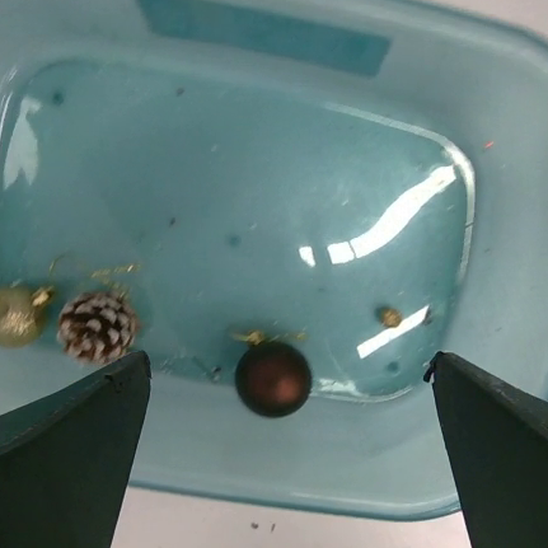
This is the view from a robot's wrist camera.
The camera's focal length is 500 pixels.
Question: farther from the fingertips — the gold bauble at 10,314 or the glossy brown bauble at 274,375?
Answer: The gold bauble.

Question: If the robot picked up the gold bauble at 10,314, which horizontal direction would it need to carry it to reach the pine cone?
Answer: Right.

